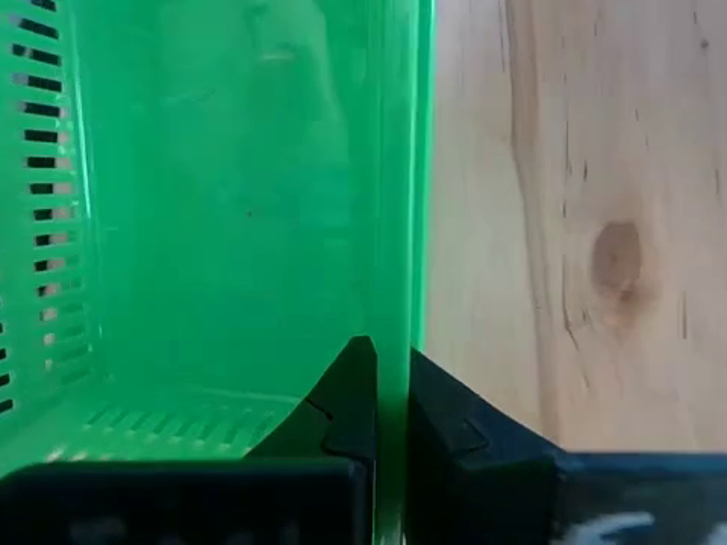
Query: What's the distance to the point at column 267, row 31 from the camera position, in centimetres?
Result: about 18.5 cm
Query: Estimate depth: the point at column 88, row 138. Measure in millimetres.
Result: about 195 mm
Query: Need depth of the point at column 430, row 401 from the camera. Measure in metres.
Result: about 0.074 m
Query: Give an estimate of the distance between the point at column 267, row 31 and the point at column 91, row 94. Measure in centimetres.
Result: about 7.8 cm
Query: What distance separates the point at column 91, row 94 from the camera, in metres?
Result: about 0.193 m
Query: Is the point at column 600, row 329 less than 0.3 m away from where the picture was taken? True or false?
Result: true
